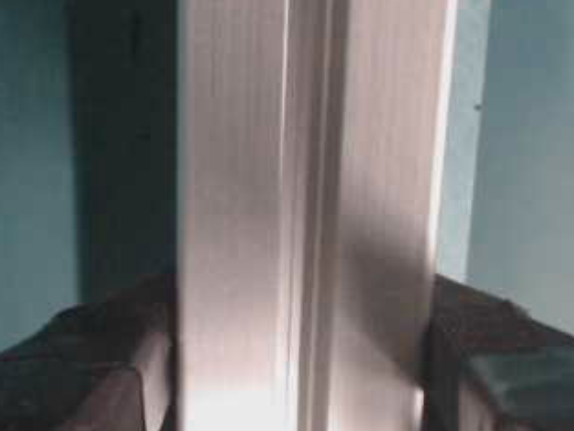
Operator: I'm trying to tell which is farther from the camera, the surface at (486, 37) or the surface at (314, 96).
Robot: the surface at (486, 37)
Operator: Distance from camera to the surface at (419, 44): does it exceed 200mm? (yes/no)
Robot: no
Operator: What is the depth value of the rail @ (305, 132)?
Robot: about 134mm
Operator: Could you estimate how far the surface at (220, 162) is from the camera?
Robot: about 133mm
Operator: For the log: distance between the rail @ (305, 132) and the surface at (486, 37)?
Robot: about 68mm
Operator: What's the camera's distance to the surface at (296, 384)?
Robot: about 141mm
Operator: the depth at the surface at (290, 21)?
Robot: about 131mm
